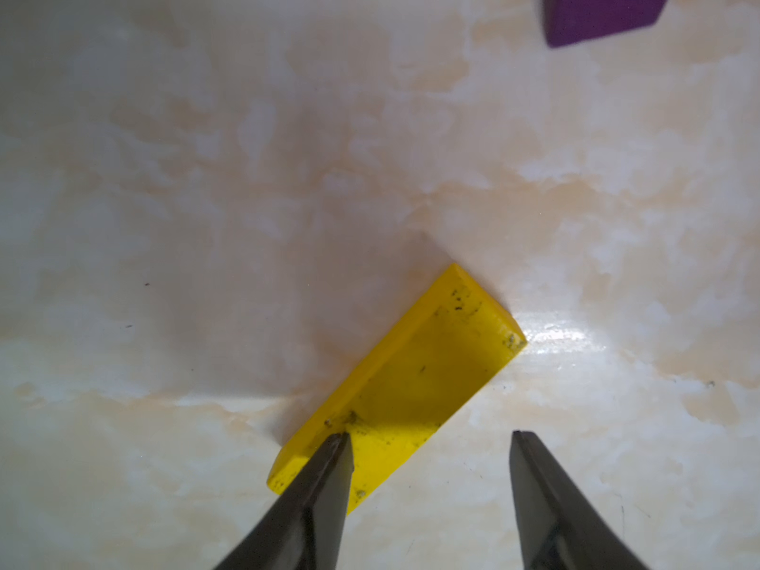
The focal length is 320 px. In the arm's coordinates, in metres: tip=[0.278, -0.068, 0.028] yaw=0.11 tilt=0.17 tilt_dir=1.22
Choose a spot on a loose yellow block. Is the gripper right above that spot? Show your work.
Loose yellow block: pixel (401, 380)
Going straight down, the gripper lands at: (426, 440)
Gap right in the picture ≈ -0.008 m
Gap up in the picture ≈ 0.022 m
Picture right, in the arm's axes = (cos(yaw), sin(yaw)) = (cos(0.11), sin(0.11)) = (0.994, 0.110)
Picture up, in the arm's axes = (-sin(yaw), cos(yaw)) = (-0.110, 0.994)
Move = gap right × picture right + gap up × picture up = -0.008 × (0.994, 0.110) + 0.022 × (-0.110, 0.994) = (-0.010, 0.021) m
Goal = tip + move = (0.278, -0.068) + (-0.010, 0.021) = (0.268, -0.047) m
Distance to move = √((-0.010)² + 0.021²) = 0.023 m
Lined up (within 0.02 m)? 0.023 ≥ 0.02, so no
